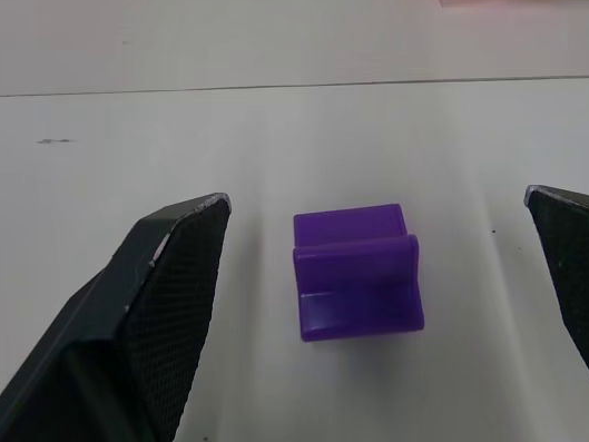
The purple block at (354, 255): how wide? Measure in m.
The purple block at (354, 255) has a width of 0.031 metres.
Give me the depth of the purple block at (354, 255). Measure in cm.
From the viewpoint of this photo, the purple block at (354, 255) is 11.0 centimetres away.
